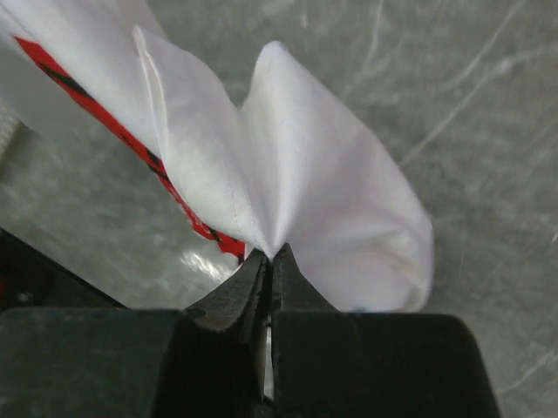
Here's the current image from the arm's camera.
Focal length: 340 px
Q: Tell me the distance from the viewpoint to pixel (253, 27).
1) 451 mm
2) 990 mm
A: 1
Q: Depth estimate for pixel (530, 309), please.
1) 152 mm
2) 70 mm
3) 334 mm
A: 3
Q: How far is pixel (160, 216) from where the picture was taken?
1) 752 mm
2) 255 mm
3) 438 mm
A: 3
